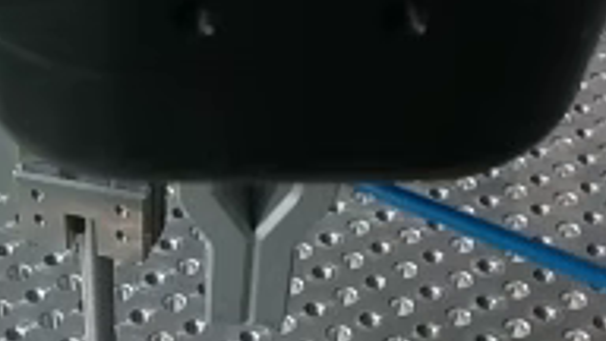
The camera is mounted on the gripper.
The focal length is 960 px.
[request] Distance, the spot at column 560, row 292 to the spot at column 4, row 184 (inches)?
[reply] 8.7 in
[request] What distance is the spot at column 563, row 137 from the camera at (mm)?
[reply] 454 mm
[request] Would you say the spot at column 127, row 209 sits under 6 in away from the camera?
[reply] nope
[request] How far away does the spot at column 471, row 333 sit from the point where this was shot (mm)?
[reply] 349 mm
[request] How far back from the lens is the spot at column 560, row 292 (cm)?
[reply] 37.1 cm
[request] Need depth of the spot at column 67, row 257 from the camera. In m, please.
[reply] 0.356 m
